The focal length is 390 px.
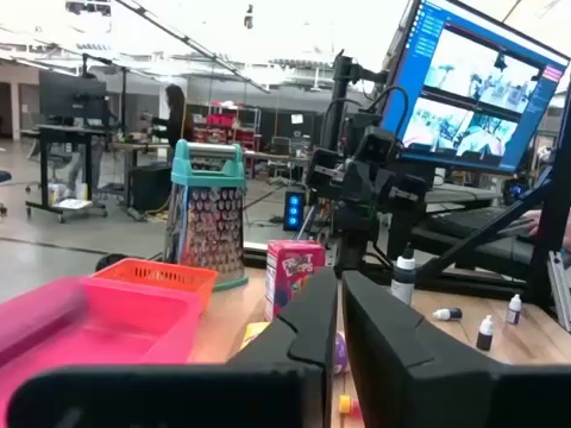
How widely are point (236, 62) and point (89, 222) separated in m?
2.443

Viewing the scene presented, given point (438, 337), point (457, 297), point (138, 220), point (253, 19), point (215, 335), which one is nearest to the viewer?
point (438, 337)

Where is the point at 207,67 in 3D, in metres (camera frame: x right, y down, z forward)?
(-0.891, -1.691, 4.493)

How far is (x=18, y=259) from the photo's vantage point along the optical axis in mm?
2467

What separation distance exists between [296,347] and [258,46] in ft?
15.562

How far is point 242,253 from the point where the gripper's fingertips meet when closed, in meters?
0.581

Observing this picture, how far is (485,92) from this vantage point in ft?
2.601

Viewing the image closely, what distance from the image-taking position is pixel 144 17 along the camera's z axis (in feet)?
14.262

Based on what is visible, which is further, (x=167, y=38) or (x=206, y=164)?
(x=167, y=38)

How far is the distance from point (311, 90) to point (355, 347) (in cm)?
464.1

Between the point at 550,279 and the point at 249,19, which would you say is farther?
the point at 249,19

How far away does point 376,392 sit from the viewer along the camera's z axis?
0.074 m

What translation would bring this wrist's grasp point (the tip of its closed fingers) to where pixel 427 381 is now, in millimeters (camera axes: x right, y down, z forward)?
(4, 3, -57)

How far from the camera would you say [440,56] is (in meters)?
0.729

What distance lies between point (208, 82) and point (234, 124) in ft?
2.193

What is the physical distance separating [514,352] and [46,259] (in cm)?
272.4

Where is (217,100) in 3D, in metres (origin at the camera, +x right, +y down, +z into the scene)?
(-0.794, -1.329, 4.565)

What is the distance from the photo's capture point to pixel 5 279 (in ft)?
7.230

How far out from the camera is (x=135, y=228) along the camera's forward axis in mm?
3180

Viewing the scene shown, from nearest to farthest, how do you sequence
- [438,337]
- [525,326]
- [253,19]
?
[438,337]
[525,326]
[253,19]

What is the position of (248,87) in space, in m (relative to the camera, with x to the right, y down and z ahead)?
(-0.430, -1.474, 4.526)

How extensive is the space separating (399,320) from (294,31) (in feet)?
15.359

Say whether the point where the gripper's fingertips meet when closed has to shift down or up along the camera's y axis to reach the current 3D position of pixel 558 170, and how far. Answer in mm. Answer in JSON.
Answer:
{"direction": "up", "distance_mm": 93}

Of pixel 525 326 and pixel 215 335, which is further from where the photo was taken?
pixel 525 326

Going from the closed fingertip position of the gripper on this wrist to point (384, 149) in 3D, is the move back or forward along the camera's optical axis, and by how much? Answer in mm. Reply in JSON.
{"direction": "forward", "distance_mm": 443}

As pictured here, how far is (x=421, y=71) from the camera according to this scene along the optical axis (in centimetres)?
72.4

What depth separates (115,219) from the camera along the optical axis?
3375 mm
